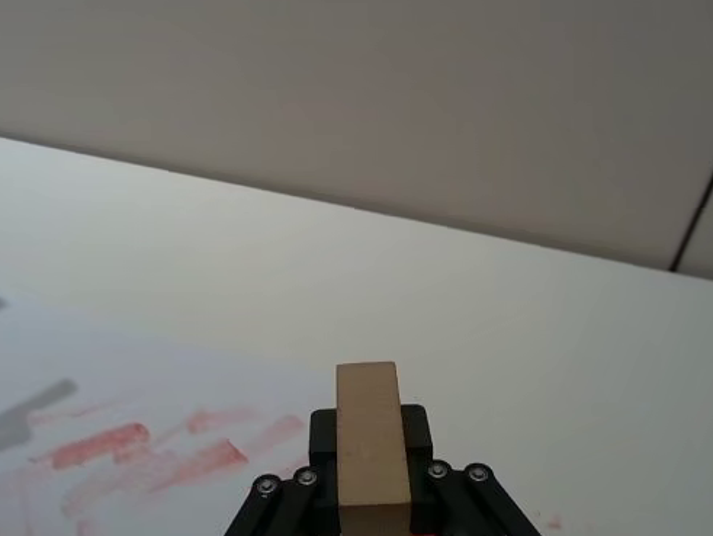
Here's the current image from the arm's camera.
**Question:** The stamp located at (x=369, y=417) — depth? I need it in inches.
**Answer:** 6.1 inches.

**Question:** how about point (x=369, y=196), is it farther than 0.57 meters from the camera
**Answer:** No.

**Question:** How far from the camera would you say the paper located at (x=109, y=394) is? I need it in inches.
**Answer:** 11.5 inches.

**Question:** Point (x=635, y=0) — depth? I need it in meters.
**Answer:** 0.301 meters.

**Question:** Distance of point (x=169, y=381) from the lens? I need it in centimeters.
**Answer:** 30.0 centimeters.

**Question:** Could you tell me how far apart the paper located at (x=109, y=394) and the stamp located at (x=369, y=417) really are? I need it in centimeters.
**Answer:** 19.3 centimeters.

